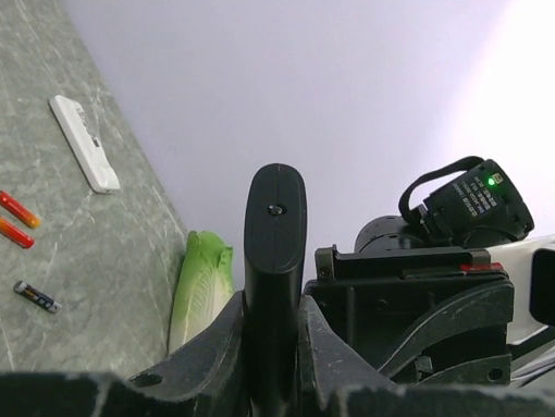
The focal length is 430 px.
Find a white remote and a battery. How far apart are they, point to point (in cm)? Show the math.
White remote: pixel (85, 143), depth ≈ 53.6 cm
Battery: pixel (22, 287), depth ≈ 35.4 cm
Difference across the image ≈ 17.2 cm
Depth difference = 53.6 − 35.4 = 18.2 cm
Total distance = √(difference across the image² + depth difference²) = √(17.2² + 18.2²) = 25.0 cm
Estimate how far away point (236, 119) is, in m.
0.765
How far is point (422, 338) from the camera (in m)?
0.189
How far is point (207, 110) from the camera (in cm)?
76.5
